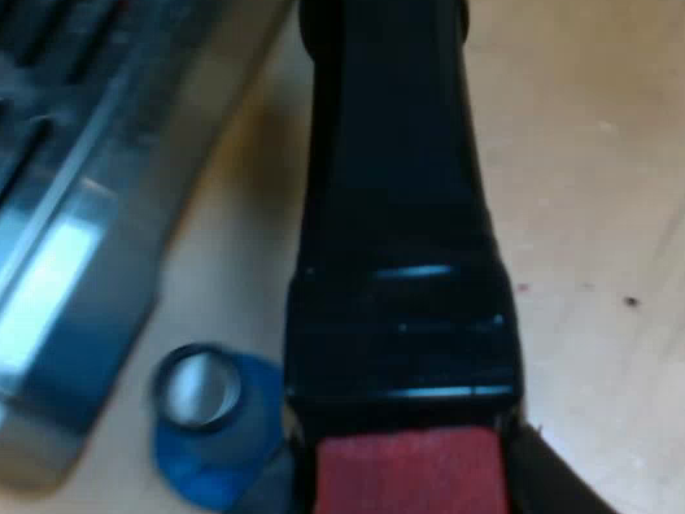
Question: Let me know whether point (138, 107) is farther from the camera than 20 cm.
Answer: Yes.

Question: I need to know: is the handle at (393, 220) nearer the camera than point (554, 310) is?
Answer: Yes.

Question: Need to know if point (221, 22) is further from the camera than point (433, 403).
Answer: Yes.

Question: Say how far point (221, 22) is from point (554, 310). (Unit: centimeters)
Answer: 14.6

Question: Tell me the distance from the camera to point (153, 416). (Unit: centimeters)
Answer: 26.0

